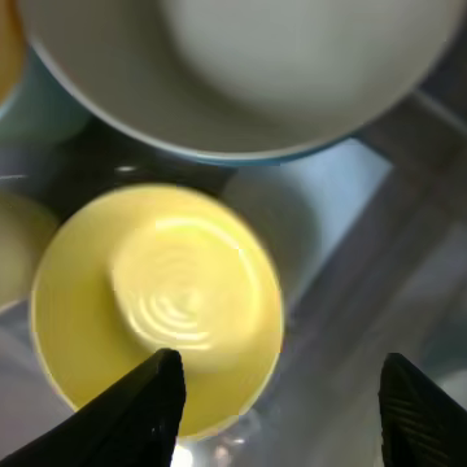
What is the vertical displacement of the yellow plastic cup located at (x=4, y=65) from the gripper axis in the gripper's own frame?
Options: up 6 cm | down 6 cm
up 6 cm
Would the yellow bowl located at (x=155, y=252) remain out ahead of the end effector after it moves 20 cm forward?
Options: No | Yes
No
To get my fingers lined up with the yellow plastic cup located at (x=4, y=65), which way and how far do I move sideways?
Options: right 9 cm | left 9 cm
left 9 cm
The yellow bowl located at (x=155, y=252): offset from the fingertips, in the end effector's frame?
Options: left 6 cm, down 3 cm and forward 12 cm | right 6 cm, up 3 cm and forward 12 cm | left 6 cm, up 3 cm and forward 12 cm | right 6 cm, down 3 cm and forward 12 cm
left 6 cm, down 3 cm and forward 12 cm
